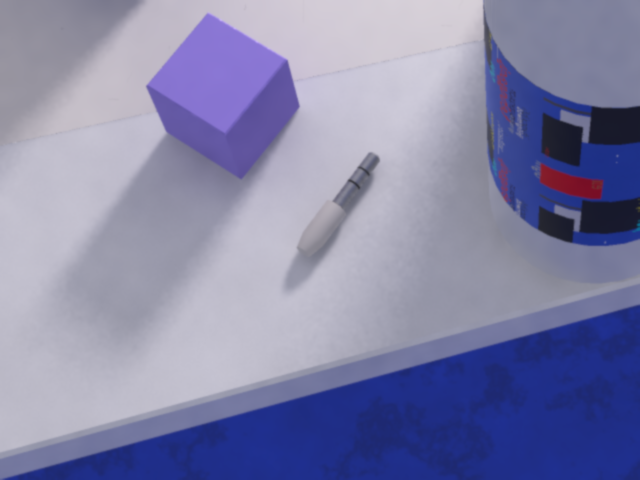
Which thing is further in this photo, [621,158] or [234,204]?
[234,204]

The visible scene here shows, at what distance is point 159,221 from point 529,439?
0.908 m

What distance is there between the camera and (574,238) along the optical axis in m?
0.604

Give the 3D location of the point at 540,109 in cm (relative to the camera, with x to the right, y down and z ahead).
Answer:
(7.5, -4.4, 52.1)

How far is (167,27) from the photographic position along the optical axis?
71.7 centimetres

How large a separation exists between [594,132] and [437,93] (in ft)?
0.575

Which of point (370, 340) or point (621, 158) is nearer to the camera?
point (621, 158)

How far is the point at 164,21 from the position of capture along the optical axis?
71.9 centimetres

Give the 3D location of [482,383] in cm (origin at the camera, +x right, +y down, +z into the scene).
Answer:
(16.4, 14.5, 154.6)

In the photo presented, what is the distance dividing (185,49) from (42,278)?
0.389 ft

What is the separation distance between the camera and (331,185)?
2.215ft

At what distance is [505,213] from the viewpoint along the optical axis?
63.0 centimetres

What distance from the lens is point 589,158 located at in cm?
53.8

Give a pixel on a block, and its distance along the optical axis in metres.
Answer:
(224, 95), 0.649 metres

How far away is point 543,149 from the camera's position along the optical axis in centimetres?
54.6

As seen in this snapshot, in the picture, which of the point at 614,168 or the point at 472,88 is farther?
the point at 472,88

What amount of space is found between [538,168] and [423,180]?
4.49 inches

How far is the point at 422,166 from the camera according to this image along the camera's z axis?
0.674 meters
